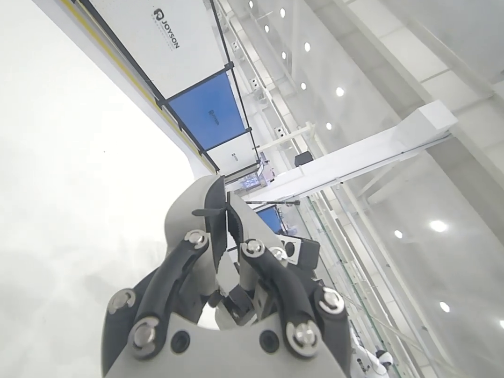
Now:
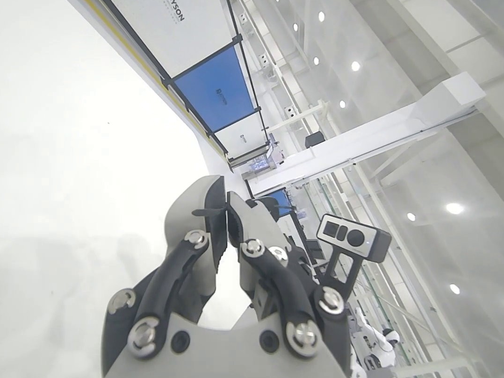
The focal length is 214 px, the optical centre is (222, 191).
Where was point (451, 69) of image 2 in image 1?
[426, 97]
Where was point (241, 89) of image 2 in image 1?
[232, 110]
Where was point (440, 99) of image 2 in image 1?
[417, 123]
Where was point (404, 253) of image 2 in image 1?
[394, 271]
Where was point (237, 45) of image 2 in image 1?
[229, 71]
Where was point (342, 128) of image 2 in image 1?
[329, 149]
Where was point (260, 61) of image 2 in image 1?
[251, 85]
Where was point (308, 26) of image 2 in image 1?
[295, 55]
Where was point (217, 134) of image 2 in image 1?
[209, 152]
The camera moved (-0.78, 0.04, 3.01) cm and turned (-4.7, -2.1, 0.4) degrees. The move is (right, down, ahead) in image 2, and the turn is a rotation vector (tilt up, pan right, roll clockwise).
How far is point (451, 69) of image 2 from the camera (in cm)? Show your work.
In image 1: (426, 97)
Lens distortion: too large to triangulate
Depth: about 228.1 cm
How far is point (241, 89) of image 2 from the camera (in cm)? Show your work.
In image 1: (232, 110)
Lens distortion: small
Without the rotation = (232, 110) rotated by (4.7, 2.1, -0.4) degrees = (240, 89)
Shift in x = 240 - 241 = -1 px, too small to triangulate
Depth: about 271.6 cm
